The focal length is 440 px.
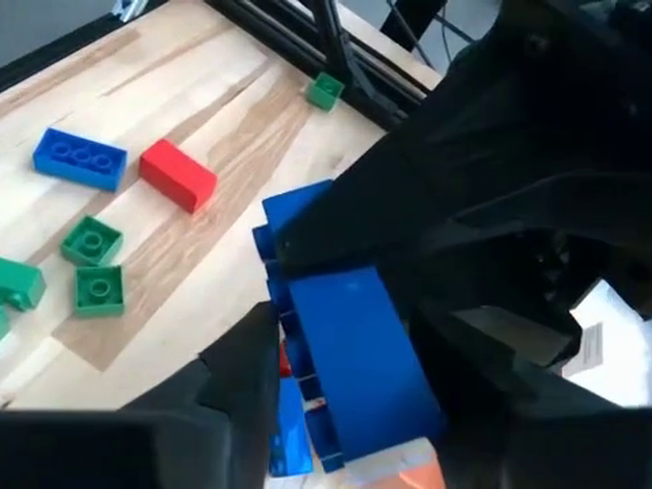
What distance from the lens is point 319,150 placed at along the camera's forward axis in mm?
490

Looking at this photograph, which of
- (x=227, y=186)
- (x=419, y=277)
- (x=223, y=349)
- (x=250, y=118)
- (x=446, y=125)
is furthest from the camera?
(x=250, y=118)

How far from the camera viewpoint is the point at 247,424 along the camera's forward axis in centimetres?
7.6

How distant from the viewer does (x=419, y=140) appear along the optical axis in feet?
0.333

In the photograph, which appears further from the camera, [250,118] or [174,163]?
[250,118]

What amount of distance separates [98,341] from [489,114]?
0.990ft

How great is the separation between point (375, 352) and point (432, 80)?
0.624 metres

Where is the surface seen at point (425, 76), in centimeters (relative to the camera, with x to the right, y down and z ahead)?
(14.0, -23.8, 63.4)

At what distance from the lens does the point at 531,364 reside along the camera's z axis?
74mm

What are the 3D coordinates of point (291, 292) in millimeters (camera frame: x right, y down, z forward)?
(-8, 10, 93)

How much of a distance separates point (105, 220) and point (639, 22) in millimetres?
356

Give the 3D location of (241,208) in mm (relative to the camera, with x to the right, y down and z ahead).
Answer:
(-80, -34, 410)

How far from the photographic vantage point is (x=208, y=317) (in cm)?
34.7

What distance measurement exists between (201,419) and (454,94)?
8.8cm

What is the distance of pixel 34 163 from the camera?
1.100ft

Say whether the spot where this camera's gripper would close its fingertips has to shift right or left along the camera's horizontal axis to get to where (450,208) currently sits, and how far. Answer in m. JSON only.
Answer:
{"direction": "right", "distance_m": 0.022}

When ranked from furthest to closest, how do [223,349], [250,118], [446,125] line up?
[250,118]
[446,125]
[223,349]

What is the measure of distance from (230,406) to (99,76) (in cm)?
45.2

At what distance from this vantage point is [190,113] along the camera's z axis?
44.1 centimetres

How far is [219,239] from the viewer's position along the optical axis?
0.385 m

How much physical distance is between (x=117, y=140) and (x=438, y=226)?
378 mm

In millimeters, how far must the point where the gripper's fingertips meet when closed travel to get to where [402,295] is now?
25

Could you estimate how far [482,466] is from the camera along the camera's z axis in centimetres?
7.2

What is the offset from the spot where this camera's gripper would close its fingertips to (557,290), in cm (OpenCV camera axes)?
(6.8, -0.5, 3.1)

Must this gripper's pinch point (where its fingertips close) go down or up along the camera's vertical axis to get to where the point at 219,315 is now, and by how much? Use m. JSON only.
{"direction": "down", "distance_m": 0.039}

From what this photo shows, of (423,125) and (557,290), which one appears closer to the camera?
(423,125)

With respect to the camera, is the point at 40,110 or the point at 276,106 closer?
the point at 40,110
